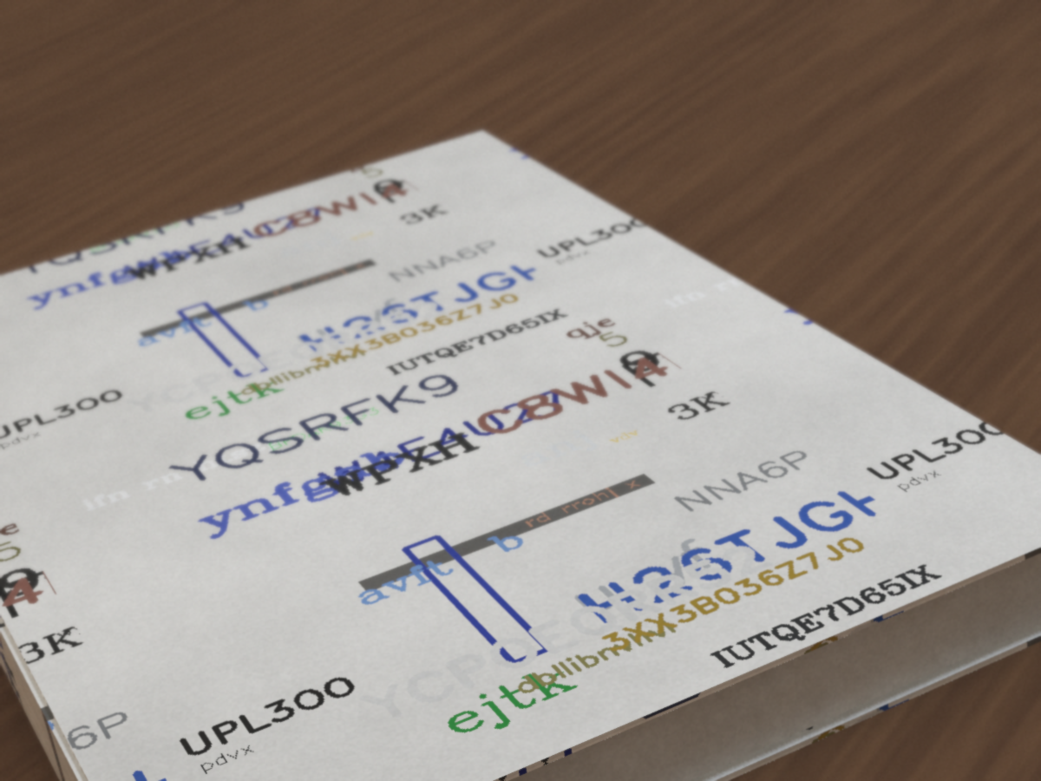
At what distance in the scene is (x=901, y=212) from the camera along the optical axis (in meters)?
0.435

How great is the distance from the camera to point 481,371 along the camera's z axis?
0.358 m

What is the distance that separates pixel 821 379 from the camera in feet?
1.111

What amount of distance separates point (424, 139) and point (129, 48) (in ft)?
0.496

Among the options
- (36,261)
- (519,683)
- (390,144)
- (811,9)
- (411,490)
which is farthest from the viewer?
(811,9)

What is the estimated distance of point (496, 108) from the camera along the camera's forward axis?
0.529m

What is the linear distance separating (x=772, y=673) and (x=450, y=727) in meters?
0.044

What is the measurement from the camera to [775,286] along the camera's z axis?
41.0 cm

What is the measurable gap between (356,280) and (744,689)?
0.156 metres

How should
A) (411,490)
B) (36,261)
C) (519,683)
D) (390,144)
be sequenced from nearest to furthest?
(519,683), (411,490), (36,261), (390,144)

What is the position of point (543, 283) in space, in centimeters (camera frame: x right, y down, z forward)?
(0.4, -2.1, 38.8)

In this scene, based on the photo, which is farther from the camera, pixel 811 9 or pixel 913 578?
pixel 811 9

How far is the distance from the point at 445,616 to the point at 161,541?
5.6 centimetres

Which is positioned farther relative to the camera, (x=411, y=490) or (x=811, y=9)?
(x=811, y=9)

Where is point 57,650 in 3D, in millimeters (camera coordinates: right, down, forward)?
(-68, 38, 296)

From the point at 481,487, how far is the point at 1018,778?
97 millimetres

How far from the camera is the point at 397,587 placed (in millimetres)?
299

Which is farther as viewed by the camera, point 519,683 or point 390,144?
point 390,144

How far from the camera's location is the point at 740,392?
33.8cm

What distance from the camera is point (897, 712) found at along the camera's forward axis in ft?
0.927

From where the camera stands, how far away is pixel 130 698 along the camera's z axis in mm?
283

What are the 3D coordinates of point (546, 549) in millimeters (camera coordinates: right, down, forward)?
(4, 24, 303)

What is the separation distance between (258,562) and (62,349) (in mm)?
100
